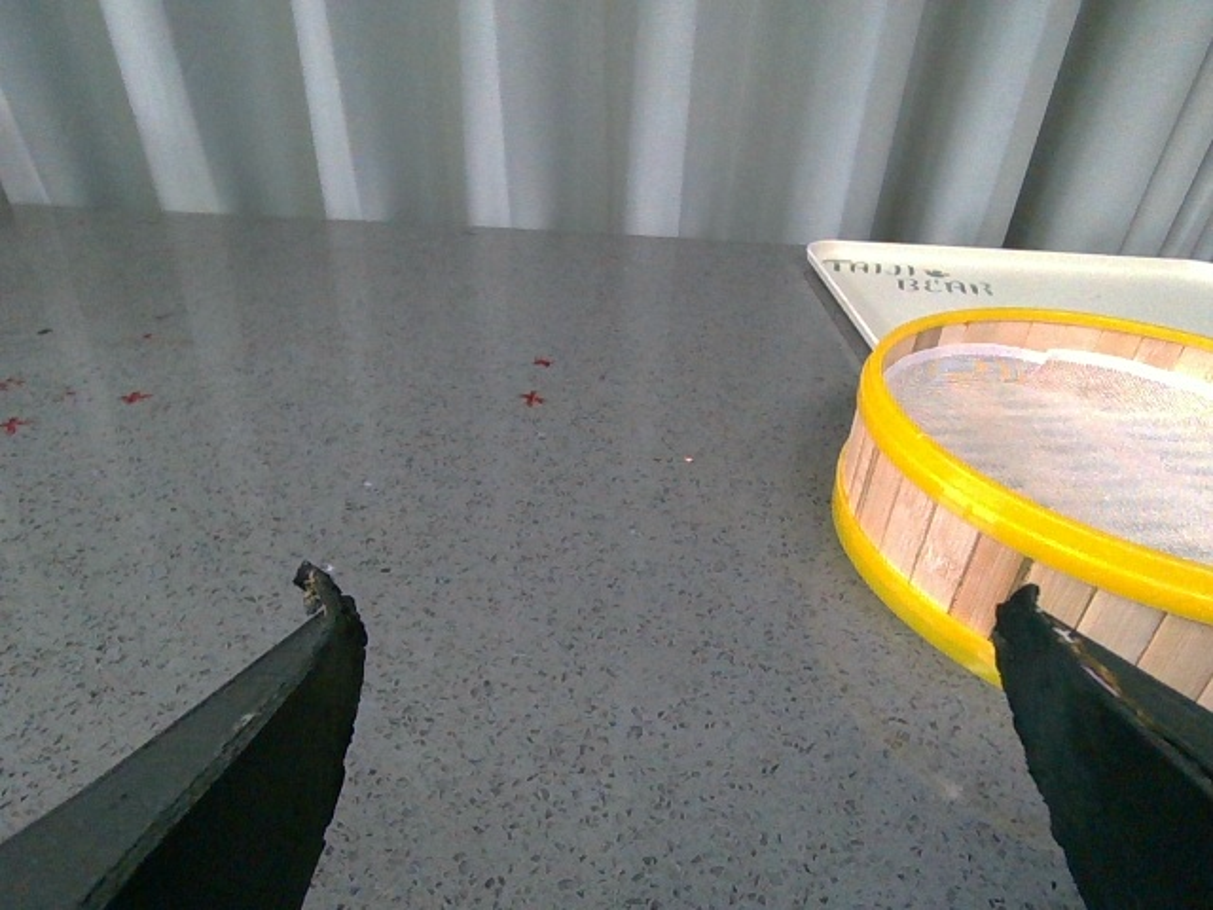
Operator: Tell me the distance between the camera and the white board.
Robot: 60.8 centimetres
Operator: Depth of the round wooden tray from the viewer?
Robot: 24.9 centimetres
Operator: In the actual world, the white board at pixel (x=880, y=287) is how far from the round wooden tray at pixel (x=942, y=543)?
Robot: 41.2 centimetres
